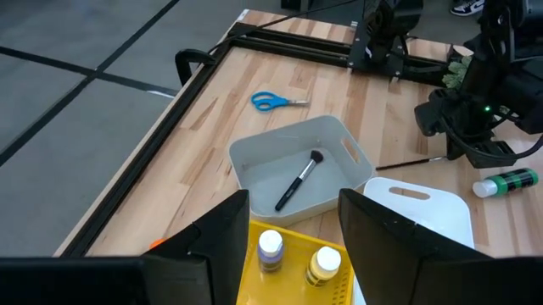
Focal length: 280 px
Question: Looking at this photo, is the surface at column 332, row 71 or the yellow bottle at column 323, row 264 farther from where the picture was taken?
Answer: The surface at column 332, row 71 is further.

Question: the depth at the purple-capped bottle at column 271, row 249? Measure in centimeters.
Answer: Roughly 31.5 centimetres.

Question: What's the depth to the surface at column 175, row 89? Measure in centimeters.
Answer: It's about 196.4 centimetres away.

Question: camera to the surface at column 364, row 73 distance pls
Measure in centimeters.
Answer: The depth is 66.4 centimetres.

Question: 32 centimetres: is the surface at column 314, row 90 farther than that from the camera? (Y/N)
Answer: Y

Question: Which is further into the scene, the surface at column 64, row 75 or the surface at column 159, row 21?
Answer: The surface at column 159, row 21, by depth.

